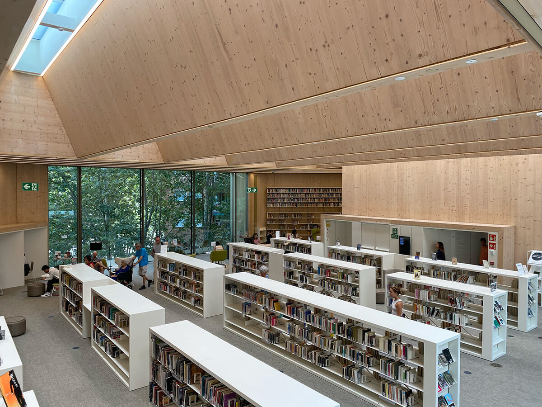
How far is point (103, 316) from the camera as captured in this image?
745 centimetres

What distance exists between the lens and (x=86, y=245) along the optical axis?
47.1ft

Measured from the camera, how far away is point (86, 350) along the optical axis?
24.9 feet

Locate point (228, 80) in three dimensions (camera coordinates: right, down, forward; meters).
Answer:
(-0.57, -1.65, 5.18)

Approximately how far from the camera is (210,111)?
235 inches

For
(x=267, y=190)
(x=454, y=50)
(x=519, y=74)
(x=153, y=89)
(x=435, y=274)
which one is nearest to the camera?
(x=454, y=50)

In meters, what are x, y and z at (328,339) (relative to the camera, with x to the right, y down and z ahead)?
(0.95, 2.25, 6.40)

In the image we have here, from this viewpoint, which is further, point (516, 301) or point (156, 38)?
point (516, 301)

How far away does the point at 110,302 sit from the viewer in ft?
22.2

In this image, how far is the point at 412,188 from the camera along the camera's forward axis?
46.4ft

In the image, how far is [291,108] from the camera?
5.22 metres

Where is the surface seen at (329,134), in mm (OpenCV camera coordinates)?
(1237, -1455, 8102)

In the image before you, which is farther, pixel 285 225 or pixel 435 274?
pixel 285 225

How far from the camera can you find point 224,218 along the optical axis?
1853 cm

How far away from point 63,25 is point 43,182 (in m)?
8.33

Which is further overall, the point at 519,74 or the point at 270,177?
the point at 270,177

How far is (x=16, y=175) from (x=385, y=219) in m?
12.9

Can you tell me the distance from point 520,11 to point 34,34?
916 centimetres

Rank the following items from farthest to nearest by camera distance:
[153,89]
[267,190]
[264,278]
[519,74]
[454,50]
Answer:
[267,190]
[264,278]
[153,89]
[519,74]
[454,50]

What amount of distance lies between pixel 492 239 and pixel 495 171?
2.27m

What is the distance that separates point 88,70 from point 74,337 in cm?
554

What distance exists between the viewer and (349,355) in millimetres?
5977

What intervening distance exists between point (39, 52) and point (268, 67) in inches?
302
